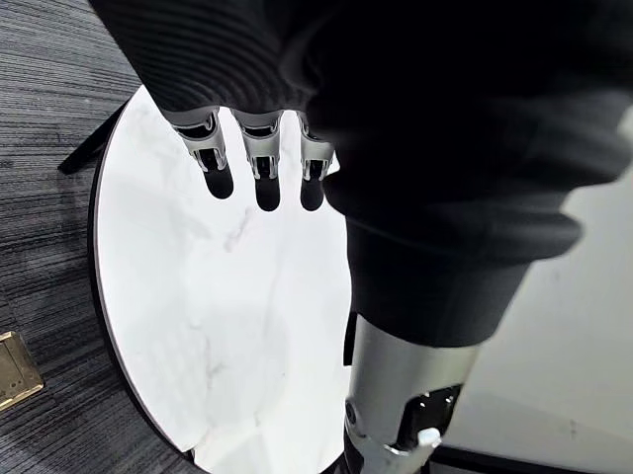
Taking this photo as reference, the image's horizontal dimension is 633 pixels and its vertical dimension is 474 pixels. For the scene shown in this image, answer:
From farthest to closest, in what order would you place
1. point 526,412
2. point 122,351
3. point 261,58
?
point 526,412
point 122,351
point 261,58

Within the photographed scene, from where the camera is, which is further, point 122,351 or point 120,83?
point 120,83

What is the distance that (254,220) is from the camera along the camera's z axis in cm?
41.1

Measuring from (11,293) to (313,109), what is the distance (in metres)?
0.748

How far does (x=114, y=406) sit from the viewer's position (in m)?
0.641

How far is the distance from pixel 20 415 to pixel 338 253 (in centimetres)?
64.6

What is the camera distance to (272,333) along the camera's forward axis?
0.406 m

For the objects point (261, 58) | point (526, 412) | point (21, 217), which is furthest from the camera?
point (526, 412)

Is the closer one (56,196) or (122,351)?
(122,351)

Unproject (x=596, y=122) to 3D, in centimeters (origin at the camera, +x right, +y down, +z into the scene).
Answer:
(4.5, -2.0, 4.8)

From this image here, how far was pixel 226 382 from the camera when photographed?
326 mm

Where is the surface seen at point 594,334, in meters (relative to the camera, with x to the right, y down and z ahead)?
(0.634, 0.210, 0.695)

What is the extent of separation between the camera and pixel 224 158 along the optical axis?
0.157m

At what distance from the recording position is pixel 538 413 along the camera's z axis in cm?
79.8

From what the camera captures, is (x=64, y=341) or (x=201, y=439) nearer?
(x=201, y=439)

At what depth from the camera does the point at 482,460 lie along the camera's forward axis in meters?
0.887

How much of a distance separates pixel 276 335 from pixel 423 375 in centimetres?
37.5

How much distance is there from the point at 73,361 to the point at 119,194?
1.784 ft

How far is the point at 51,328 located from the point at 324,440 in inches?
22.12

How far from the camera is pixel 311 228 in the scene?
0.531 m

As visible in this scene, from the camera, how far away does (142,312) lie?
261mm

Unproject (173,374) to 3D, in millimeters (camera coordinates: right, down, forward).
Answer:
(-140, 120, 275)

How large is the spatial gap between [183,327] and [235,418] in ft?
0.403
